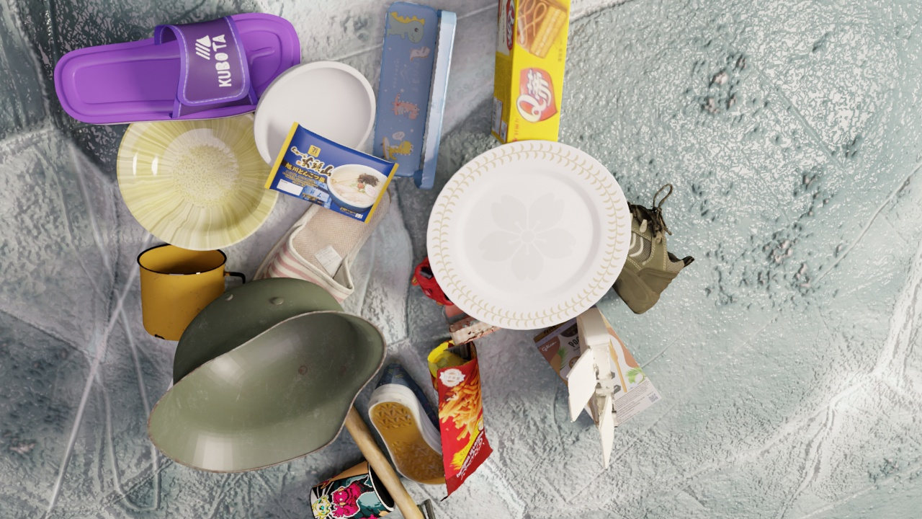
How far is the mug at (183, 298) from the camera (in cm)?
82.6
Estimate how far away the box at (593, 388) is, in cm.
84.7
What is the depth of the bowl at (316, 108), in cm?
77.1
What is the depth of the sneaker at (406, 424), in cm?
94.7
